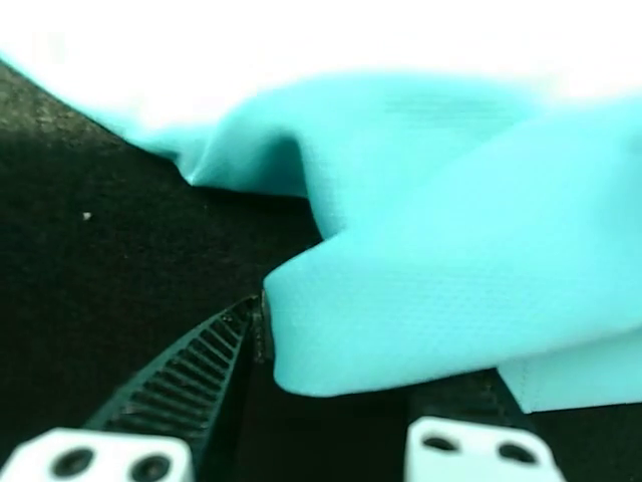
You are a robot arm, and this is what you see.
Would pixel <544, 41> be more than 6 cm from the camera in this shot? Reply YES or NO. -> YES
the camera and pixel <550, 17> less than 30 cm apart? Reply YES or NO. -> YES
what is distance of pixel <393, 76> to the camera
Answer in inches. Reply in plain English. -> From the lens, pixel <393, 76> is about 4.7 in away.
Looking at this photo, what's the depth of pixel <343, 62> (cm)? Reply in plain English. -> Looking through the camera, pixel <343, 62> is about 12.0 cm away.
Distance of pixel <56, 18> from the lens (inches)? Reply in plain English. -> Measured from the camera, pixel <56, 18> is 4.8 in away.
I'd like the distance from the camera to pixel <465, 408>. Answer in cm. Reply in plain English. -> From the viewpoint of this photo, pixel <465, 408> is 8.4 cm away.
